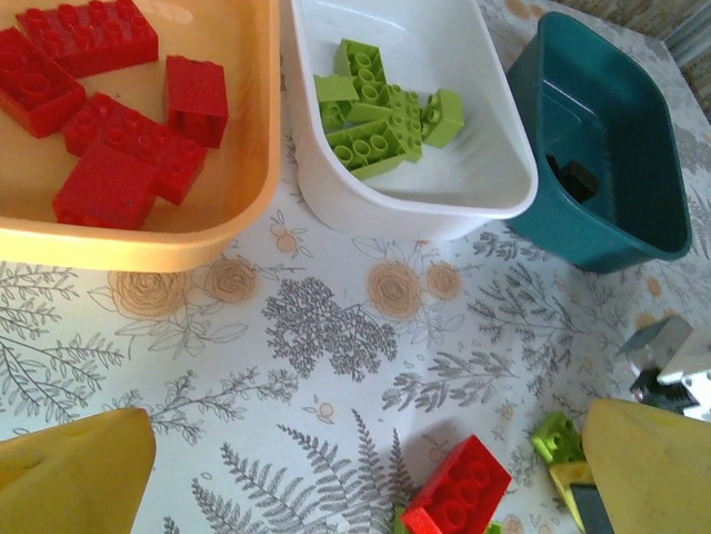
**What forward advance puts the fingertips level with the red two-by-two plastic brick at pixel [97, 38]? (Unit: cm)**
20.5 centimeters more.

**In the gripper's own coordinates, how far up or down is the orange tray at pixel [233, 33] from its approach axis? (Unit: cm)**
In the gripper's own frame, the vertical correction needed to align with the orange tray at pixel [233, 33] is 8.8 centimeters up.

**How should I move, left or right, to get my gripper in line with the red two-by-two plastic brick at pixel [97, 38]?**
Going by the photo, left.

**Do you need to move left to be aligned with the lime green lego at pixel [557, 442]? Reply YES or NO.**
NO

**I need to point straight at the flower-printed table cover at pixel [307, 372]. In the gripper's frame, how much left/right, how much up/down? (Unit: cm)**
The sideways and vertical offset from the gripper's axis to the flower-printed table cover at pixel [307, 372] is 3.2 centimeters to the left and 8.8 centimeters down.

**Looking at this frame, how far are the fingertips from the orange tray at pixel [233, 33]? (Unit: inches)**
About 12.1 inches from the orange tray at pixel [233, 33].

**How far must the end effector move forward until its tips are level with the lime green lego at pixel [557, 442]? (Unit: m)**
0.137 meters or so.

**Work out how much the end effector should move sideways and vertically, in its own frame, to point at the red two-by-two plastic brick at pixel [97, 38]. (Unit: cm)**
To line the gripper up with the red two-by-two plastic brick at pixel [97, 38] in its own frame, it should move 15.1 centimeters to the left and 8.3 centimeters up.

